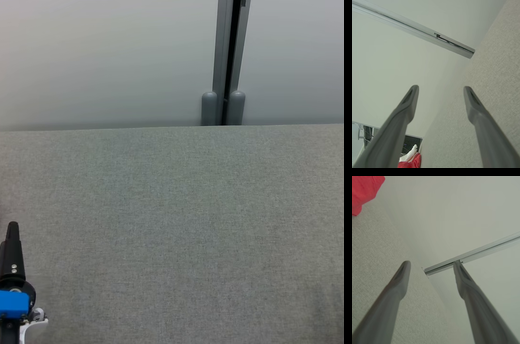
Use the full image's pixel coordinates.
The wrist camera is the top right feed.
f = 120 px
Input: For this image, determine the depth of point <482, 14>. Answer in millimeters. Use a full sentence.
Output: Point <482, 14> is at a depth of 553 mm.
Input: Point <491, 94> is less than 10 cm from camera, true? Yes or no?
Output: No.
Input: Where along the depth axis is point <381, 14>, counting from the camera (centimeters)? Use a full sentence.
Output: Measured from the camera, point <381, 14> is 59.4 cm away.
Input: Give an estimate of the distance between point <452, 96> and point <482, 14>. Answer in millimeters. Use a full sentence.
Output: distance from point <452, 96> to point <482, 14> is roughly 450 mm
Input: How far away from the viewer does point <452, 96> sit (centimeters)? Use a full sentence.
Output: The z-distance from the camera to point <452, 96> is 42.1 cm.
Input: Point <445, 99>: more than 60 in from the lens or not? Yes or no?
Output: No.
